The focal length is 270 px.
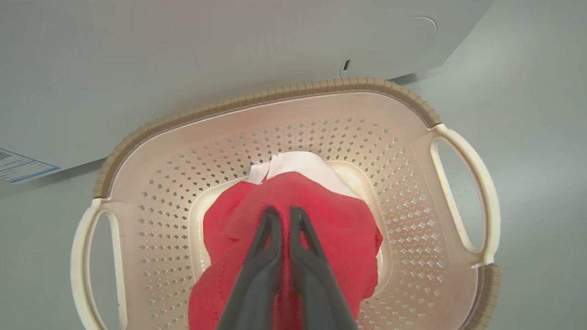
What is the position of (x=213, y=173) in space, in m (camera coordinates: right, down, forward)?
(-0.090, 0.010, 0.301)

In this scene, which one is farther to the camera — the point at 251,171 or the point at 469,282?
the point at 251,171

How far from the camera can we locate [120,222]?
0.209 meters

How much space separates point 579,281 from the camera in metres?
0.377

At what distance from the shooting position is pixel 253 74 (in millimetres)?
280

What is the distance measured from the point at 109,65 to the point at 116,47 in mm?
22

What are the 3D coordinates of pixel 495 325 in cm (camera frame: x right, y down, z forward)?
(26.4, 21.0, 33.5)

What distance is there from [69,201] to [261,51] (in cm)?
30.6

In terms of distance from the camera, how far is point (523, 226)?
39.1 cm

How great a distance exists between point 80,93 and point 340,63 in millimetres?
259

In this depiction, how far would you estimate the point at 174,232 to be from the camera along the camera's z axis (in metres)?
0.279

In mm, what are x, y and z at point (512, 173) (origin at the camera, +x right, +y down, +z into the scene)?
(337, 14, 417)

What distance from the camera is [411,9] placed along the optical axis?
26.5 cm

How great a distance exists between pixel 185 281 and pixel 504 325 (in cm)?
40.7

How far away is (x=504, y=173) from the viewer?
0.417m

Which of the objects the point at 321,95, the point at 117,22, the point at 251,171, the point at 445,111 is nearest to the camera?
the point at 117,22

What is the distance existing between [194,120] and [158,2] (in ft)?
0.275

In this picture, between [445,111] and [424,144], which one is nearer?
[424,144]

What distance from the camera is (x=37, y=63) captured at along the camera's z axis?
17.9 cm

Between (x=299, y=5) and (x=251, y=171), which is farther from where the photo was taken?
(x=251, y=171)

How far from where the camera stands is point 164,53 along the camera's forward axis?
0.214m

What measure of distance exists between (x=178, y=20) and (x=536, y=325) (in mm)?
545

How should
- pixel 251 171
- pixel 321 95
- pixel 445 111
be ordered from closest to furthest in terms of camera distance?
pixel 321 95
pixel 251 171
pixel 445 111
